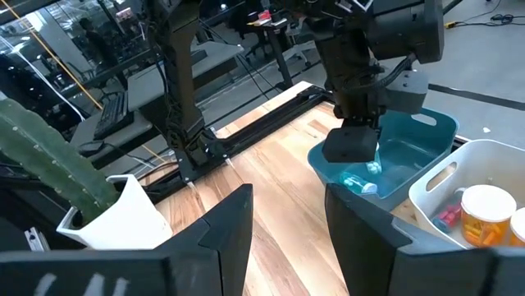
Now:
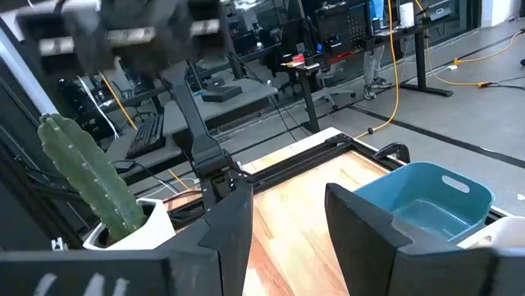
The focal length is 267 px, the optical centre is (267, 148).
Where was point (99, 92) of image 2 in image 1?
[57, 77]
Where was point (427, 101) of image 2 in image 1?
hidden
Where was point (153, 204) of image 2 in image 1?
[125, 179]
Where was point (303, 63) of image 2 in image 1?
[270, 20]
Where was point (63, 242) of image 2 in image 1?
[38, 232]
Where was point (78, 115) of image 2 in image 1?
[37, 103]
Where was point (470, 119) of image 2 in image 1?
[439, 61]
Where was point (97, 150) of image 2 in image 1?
[48, 129]
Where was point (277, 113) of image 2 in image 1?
[250, 76]
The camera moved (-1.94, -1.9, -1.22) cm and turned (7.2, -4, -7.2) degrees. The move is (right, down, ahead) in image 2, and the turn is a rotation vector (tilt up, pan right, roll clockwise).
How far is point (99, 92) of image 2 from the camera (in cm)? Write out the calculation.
Match in image 1: (57, 77)
Lens distortion: small
Corrected for the turn = (57, 77) rotated by (-7.2, 4, 7.2) degrees = (99, 92)
Parallax in x = 99 − 99 = 0 px, too small to triangulate
Depth ≈ 324.8 cm
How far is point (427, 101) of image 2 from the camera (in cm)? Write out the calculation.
Match in image 1: hidden, so can't triangulate
Depth ≈ 284.3 cm
